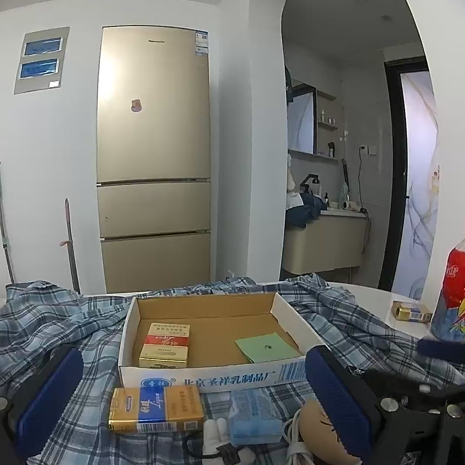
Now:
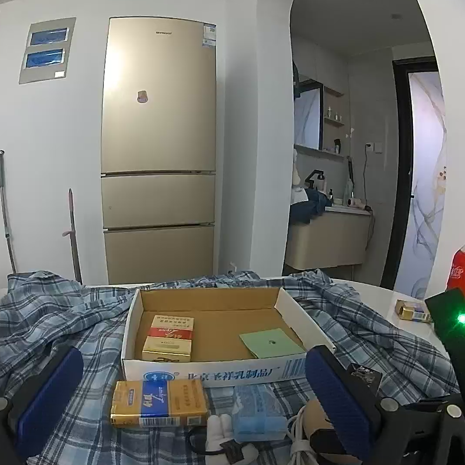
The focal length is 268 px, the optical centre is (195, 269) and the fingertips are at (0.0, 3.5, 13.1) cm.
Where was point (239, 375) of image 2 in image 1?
[234, 380]
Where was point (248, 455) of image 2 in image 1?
[245, 458]
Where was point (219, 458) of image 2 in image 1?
[216, 461]
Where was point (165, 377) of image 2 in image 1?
[161, 384]
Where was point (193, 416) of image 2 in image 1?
[190, 421]
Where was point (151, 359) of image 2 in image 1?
[148, 366]
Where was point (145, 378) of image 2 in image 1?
[142, 385]
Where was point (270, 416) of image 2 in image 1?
[265, 420]
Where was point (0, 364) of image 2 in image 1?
[0, 373]
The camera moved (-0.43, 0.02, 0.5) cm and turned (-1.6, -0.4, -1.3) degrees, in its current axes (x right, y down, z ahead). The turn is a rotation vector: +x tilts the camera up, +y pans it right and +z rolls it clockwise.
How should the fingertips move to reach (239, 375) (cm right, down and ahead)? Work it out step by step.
In image 1: (234, 380)
Lens distortion: small
Corrected for the turn = (234, 380) rotated by (1.6, 0.4, 1.3) degrees = (233, 372)
Parallax in x = 233 - 239 = -6 px, too small to triangulate
Depth: about 26.3 cm
Right of the camera: about 4.6 cm
Down from the camera: about 11.2 cm
From the fingertips = (right, down, depth) - fingertips = (4.6, 11.2, 26.3) - (0.0, 3.5, 13.1) = (4.6, 7.7, 13.2) cm
Between the fingers? no
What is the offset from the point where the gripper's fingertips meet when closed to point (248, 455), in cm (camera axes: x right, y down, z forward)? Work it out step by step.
In image 1: (245, 458)
Lens distortion: too large to triangulate
Depth: about 17.3 cm
Right of the camera: about 4.3 cm
Down from the camera: about 14.9 cm
From the fingertips = (right, down, depth) - fingertips = (4.3, 14.9, 17.3) - (0.0, 3.5, 13.1) = (4.3, 11.4, 4.2) cm
Between the fingers? no
